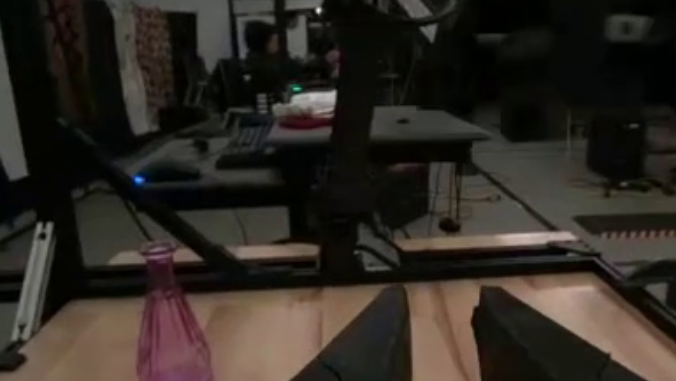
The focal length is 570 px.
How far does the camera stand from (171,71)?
5.368 metres

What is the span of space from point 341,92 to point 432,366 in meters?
0.319

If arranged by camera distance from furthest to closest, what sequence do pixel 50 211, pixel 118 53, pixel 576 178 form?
pixel 118 53
pixel 576 178
pixel 50 211

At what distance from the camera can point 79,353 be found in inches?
24.72

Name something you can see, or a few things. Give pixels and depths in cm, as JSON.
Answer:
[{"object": "pink vase", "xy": [171, 346], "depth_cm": 53.8}]

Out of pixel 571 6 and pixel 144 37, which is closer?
pixel 571 6

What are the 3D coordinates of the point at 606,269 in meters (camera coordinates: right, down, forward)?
(0.365, 0.107, 0.736)

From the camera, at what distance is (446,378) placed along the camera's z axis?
54.3cm

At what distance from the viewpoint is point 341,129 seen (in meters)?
0.690

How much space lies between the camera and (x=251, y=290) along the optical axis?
76.8 centimetres

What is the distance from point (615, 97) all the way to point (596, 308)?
52.5cm

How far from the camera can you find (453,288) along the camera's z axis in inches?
29.16

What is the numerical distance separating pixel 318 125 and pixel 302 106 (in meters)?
0.118

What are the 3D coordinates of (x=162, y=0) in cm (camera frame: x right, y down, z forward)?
(-153.1, -166.9, 524.8)

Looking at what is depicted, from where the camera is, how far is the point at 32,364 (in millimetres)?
613

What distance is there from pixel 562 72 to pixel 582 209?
3.848 metres

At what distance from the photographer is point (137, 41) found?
5244 mm

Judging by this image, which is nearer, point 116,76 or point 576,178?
point 576,178
